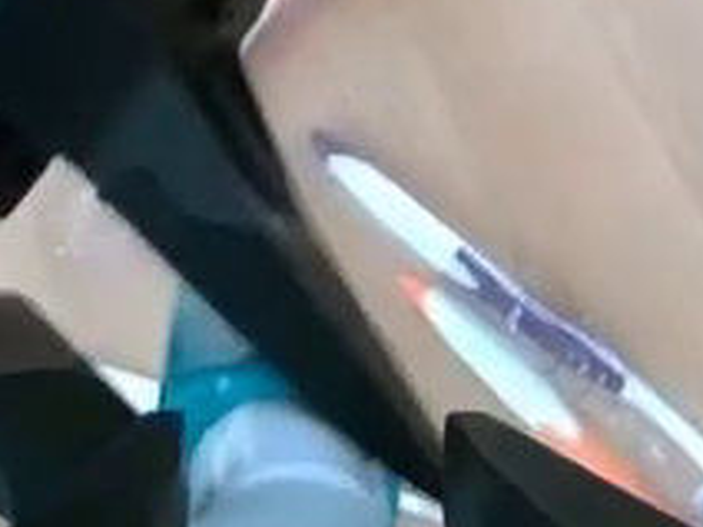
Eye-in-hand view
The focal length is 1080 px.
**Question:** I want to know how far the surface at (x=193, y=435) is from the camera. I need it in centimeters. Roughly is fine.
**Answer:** approximately 12 centimeters

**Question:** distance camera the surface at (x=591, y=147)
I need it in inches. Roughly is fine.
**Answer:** approximately 13 inches

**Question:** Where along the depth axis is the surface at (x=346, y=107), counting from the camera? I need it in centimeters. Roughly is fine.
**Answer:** approximately 34 centimeters

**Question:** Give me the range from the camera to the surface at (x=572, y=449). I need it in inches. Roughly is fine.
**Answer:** approximately 13 inches

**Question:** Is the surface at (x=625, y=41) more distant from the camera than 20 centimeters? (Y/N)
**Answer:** Y

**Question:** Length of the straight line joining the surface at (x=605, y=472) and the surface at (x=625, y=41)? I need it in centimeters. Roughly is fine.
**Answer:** approximately 12 centimeters

